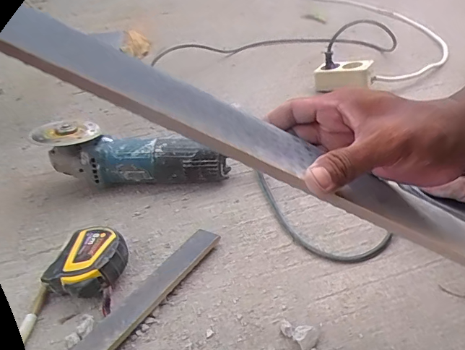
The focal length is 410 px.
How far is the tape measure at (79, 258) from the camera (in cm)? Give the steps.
Edge pixels: (111, 228), (60, 295)
Physical size: about 9.1 cm
Size in the image = sqrt((111 - 60)^2 + (295 - 228)^2) = 84 px
Depth = focal length * physical size / size in the image = 410 * 9.1 / 84 = 44.4 cm
